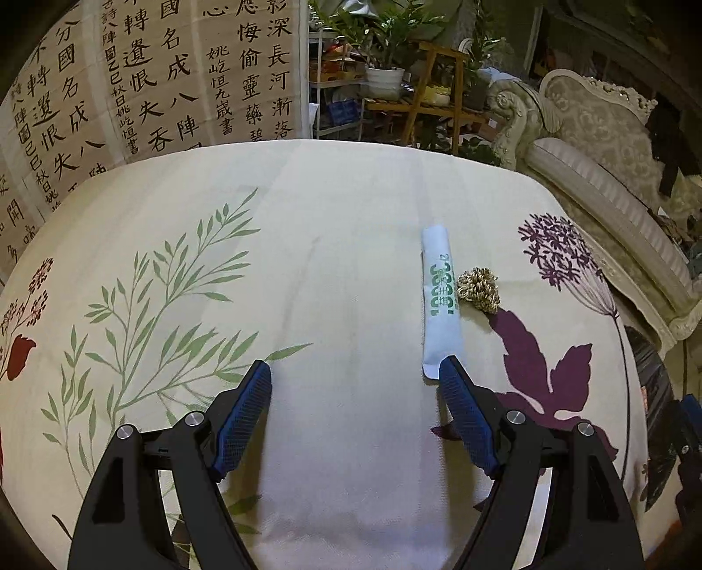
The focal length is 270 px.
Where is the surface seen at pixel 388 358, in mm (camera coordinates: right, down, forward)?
(16, 31, 128)

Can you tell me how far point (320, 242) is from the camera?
173mm

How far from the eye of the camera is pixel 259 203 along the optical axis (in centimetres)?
19.6

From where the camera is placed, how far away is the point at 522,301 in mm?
153

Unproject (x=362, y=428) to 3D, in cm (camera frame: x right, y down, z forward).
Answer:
(0.4, 5.8, 10.8)

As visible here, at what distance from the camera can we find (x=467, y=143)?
3.700 ft

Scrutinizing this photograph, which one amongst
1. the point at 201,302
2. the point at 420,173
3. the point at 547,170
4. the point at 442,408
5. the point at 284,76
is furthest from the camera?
the point at 547,170

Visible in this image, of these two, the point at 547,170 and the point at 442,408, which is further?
the point at 547,170

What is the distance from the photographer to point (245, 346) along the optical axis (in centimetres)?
12.8

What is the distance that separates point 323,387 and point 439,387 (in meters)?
0.055

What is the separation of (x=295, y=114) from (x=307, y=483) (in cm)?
98.9

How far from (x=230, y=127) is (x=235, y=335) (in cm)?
82.7

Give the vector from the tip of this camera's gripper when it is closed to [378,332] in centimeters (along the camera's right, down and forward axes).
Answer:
(1.3, -1.6, 0.6)

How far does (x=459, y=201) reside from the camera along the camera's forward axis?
21.2cm

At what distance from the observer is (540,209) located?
22.2 centimetres

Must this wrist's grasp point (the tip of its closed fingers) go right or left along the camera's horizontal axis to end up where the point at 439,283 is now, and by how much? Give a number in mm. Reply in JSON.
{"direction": "right", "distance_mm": 48}

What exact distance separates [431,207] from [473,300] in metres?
0.094

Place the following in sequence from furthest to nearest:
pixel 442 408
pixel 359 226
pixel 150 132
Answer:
pixel 150 132 → pixel 359 226 → pixel 442 408

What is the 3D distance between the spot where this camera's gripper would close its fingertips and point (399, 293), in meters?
0.049

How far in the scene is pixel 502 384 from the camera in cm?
12.1

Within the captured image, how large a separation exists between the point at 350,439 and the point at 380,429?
14mm

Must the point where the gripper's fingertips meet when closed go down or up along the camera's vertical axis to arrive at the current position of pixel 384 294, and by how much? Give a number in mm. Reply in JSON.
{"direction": "up", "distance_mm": 35}

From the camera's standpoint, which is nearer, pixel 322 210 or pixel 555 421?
pixel 555 421

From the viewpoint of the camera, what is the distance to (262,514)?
8.1 centimetres

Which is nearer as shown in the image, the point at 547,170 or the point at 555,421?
the point at 555,421

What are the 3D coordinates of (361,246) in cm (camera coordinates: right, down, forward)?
(0.4, -3.1, 17.2)

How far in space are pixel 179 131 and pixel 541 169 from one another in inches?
61.10
